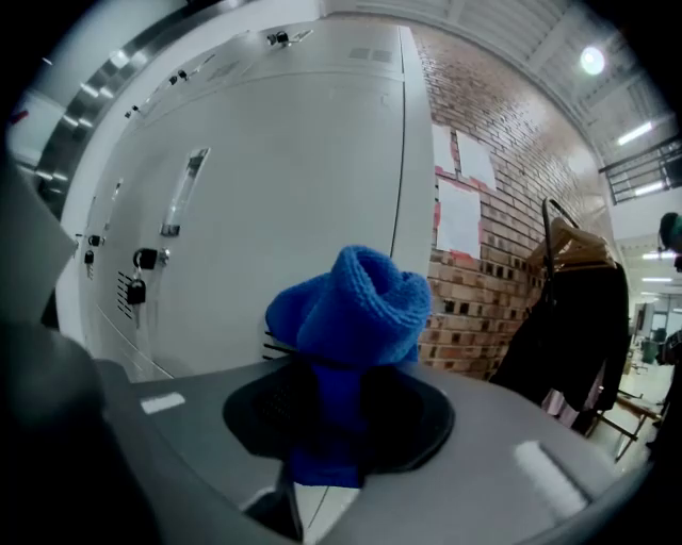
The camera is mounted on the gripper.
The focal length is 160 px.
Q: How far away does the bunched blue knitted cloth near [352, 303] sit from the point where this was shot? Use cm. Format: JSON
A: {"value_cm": 5.6}
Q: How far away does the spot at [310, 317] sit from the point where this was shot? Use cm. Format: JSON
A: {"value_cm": 7.4}
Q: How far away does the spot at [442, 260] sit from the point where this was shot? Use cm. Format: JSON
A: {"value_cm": 53.8}
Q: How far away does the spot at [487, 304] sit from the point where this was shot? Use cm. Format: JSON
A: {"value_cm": 53.2}
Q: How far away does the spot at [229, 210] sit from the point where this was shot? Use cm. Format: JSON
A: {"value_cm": 11.9}
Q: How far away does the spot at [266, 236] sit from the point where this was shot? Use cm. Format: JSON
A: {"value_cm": 11.8}
